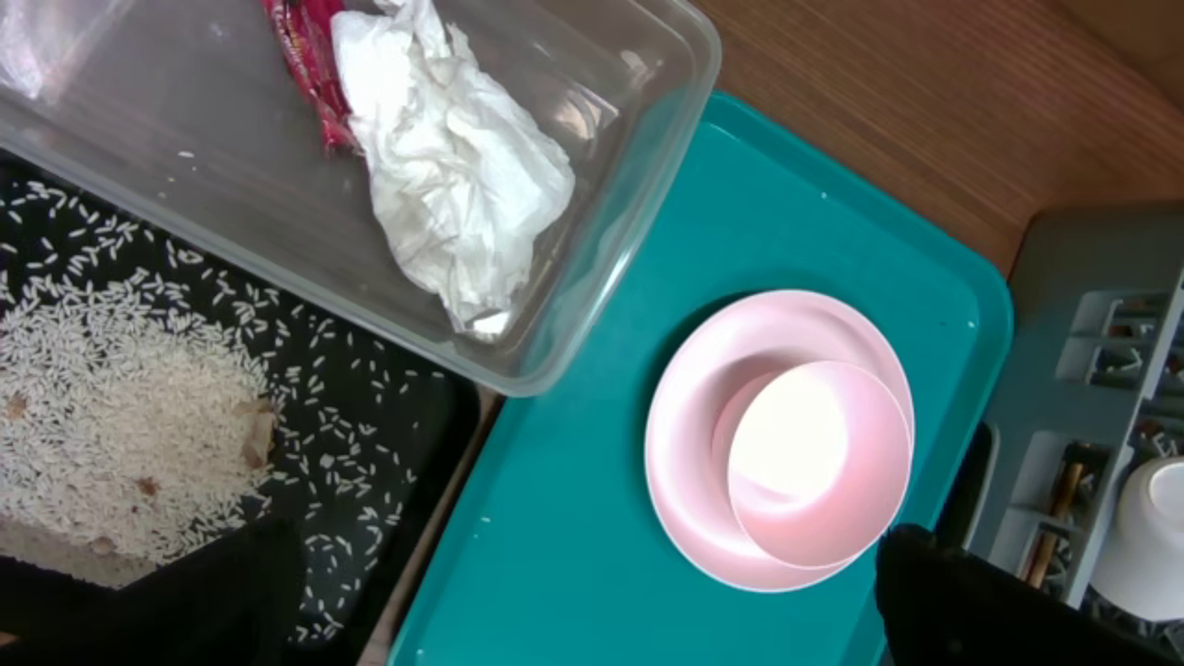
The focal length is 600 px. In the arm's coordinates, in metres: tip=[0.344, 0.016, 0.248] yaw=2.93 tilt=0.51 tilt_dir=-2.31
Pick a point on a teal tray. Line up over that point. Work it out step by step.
Teal tray: at (561, 583)
Going straight down, the gripper lands at: (472, 384)
Offset right in the picture ≈ 0.053 m
Offset up in the picture ≈ -0.120 m
Picture right, in the arm's axes = (cos(yaw), sin(yaw)) = (cos(2.93), sin(2.93)) = (-0.978, 0.210)
Picture up, in the arm's axes = (-sin(yaw), cos(yaw)) = (-0.210, -0.978)
Move = offset right * picture right + offset up * picture up = 0.053 * (-0.978, 0.210) + (-0.120) * (-0.210, -0.978) = (-0.027, 0.128) m
New position = tip + move = (0.344, 0.016) + (-0.027, 0.128) = (0.317, 0.144) m
Length of the move = sqrt((-0.027)^2 + 0.128^2) = 0.131 m
Lined up before moving (within 0.02 m)? 0.131 >= 0.02, so no
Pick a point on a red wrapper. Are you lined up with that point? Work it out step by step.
Red wrapper: at (315, 52)
Going straight down, the gripper lands at: (472, 384)
Offset right in the picture ≈ -0.075 m
Offset up in the picture ≈ 0.159 m
Picture right, in the arm's axes = (cos(yaw), sin(yaw)) = (cos(2.93), sin(2.93)) = (-0.978, 0.210)
Picture up, in the arm's axes = (-sin(yaw), cos(yaw)) = (-0.210, -0.978)
Move = offset right * picture right + offset up * picture up = -0.075 * (-0.978, 0.210) + 0.159 * (-0.210, -0.978) = (0.040, -0.171) m
New position = tip + move = (0.344, 0.016) + (0.040, -0.171) = (0.384, -0.155) m
Length of the move = sqrt(0.040^2 + (-0.171)^2) = 0.176 m
Lined up (within 0.02 m)? 0.176 >= 0.02, so no
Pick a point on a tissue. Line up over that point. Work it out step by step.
Tissue: at (470, 172)
Going straight down, the gripper lands at: (472, 384)
Offset right in the picture ≈ -0.004 m
Offset up in the picture ≈ 0.111 m
Picture right, in the arm's axes = (cos(yaw), sin(yaw)) = (cos(2.93), sin(2.93)) = (-0.978, 0.210)
Picture up, in the arm's axes = (-sin(yaw), cos(yaw)) = (-0.210, -0.978)
Move = offset right * picture right + offset up * picture up = -0.004 * (-0.978, 0.210) + 0.111 * (-0.210, -0.978) = (-0.019, -0.109) m
New position = tip + move = (0.344, 0.016) + (-0.019, -0.109) = (0.325, -0.093) m
Length of the move = sqrt((-0.019)^2 + (-0.109)^2) = 0.111 m
Lined up before moving (within 0.02 m)? 0.111 >= 0.02, so no
